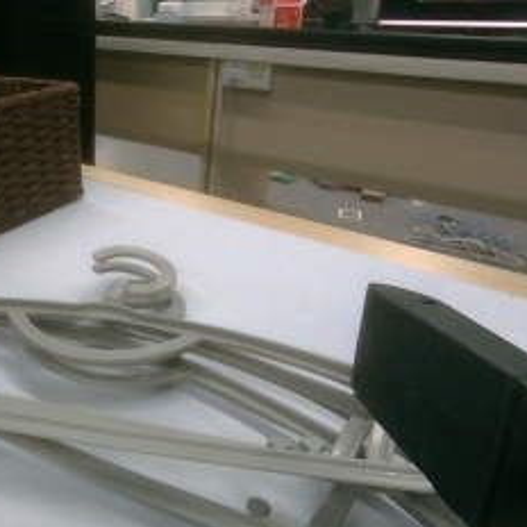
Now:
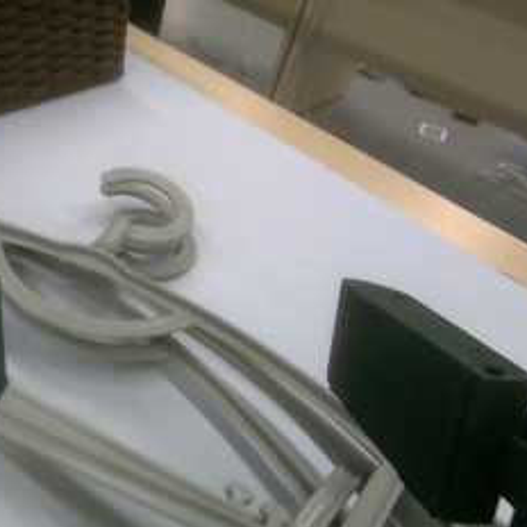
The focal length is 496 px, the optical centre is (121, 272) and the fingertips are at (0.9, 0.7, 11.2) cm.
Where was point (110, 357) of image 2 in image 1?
[133, 386]
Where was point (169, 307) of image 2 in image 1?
[176, 332]
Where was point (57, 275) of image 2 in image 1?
[76, 335]
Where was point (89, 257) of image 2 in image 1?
[102, 310]
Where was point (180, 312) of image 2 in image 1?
[187, 332]
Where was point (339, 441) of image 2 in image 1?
[350, 400]
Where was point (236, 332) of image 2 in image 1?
[240, 336]
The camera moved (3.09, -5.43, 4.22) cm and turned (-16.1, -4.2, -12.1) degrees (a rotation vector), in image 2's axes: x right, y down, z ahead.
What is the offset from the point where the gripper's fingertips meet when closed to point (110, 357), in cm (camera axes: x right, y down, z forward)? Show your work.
Match in image 1: (133, 386)
Lens distortion: small
Corrected for the turn = (133, 386) rotated by (16.1, 4.2, 12.1) degrees = (160, 250)
Disparity in y = 250 − 357 = -107 px
Pixels from centre = 250 − 272 = -22 px
Depth = (focal length × move down − pixels from centre × move ahead) ÷ disparity = (496 × (-5.43) − (-22) × 4.22) ÷ (-107) = (-2693.28 − (-92.84)) ÷ (-107) = -2600.44 ÷ (-107) = 24.3 cm
Right of the camera = (x − centre x) × depth ÷ focal length = (110 − 121) × 24.3 ÷ 496 = -0.5 cm
Down from the camera = (y − centre y) × depth ÷ focal length = (357 − 272) × 24.3 ÷ 496 = 4.2 cm
Offset = (right, down, depth) − fingertips = (-0.5, 4.2, 24.3) − (0.9, 0.7, 11.2) = (-1.4, 3.5, 13.1) cm
Between the fingers? no
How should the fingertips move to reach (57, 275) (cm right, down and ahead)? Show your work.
Match in image 1: (76, 335)
Lens distortion: small
Corrected for the turn = (76, 335) rotated by (16.1, 4.2, 12.1) degrees = (115, 189)
Disparity in y = 189 − 275 = -86 px
Pixels from centre = 189 − 272 = -83 px
Depth = (focal length × move down − pixels from centre × move ahead) ÷ disparity = (496 × (-5.43) − (-83) × 4.22) ÷ (-86) = (-2693.28 − (-350.26)) ÷ (-86) = -2343.02 ÷ (-86) = 27.2 cm
Right of the camera = (x − centre x) × depth ÷ focal length = (57 − 121) × 27.2 ÷ 496 = -3.5 cm
Down from the camera = (y − centre y) × depth ÷ focal length = (275 − 272) × 27.2 ÷ 496 = 0.2 cm
Offset = (right, down, depth) − fingertips = (-3.5, 0.2, 27.2) − (0.9, 0.7, 11.2) = (-4.4, -0.5, 16.0) cm
Between the fingers? no
